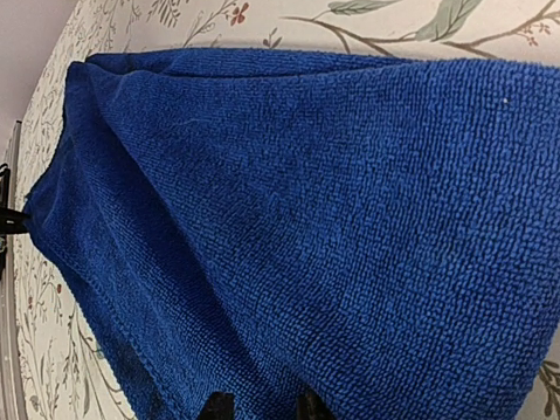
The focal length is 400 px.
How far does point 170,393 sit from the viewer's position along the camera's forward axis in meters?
0.130

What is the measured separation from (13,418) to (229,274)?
1.341ft

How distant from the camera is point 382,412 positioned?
0.254ft

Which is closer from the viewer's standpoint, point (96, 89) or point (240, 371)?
point (240, 371)

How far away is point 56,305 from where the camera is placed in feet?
0.839

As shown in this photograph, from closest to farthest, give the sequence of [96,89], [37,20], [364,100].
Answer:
[364,100] → [96,89] → [37,20]

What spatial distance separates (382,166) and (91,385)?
0.200m

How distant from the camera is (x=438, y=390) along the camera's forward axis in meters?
0.072

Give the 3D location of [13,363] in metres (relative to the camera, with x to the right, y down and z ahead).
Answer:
(-0.288, 0.170, 0.345)

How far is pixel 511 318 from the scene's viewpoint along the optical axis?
0.216ft

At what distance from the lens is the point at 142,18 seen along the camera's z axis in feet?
0.817

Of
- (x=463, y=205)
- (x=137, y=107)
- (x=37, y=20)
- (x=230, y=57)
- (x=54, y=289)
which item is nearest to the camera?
(x=463, y=205)

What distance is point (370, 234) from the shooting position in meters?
0.091

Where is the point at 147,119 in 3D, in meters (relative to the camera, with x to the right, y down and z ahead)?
(-0.057, -0.039, 0.164)

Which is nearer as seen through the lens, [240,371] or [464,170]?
[464,170]

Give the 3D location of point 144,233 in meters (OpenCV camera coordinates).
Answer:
(-0.050, 0.009, 0.142)

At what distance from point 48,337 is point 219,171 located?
0.764 ft

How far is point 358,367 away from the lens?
0.084m

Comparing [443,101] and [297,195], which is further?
[297,195]

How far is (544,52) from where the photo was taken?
0.075 meters

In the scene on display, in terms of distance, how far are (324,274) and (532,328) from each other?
0.167 feet

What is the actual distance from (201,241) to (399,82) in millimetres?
77
